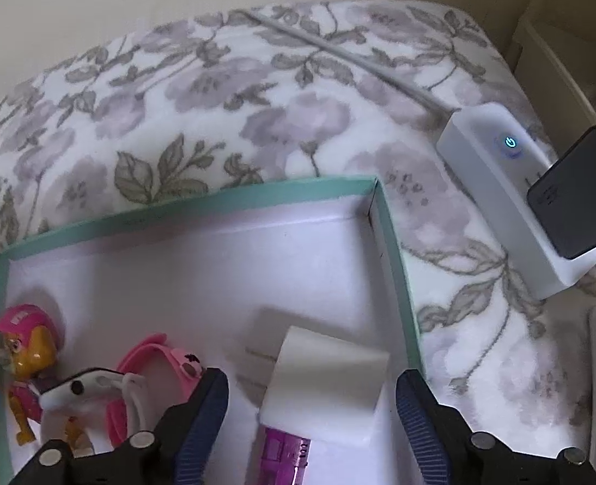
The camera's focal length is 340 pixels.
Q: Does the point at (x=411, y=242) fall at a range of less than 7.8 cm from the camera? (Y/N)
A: N
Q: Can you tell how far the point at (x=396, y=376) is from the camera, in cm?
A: About 13.8 cm.
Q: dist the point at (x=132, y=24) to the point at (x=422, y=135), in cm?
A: My estimate is 32.2 cm.
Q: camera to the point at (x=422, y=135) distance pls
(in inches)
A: Close to 7.8 in.
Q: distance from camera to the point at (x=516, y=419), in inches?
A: I'd say 5.0 in.
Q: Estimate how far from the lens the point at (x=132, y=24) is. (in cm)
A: Somewhere near 27.8 cm.
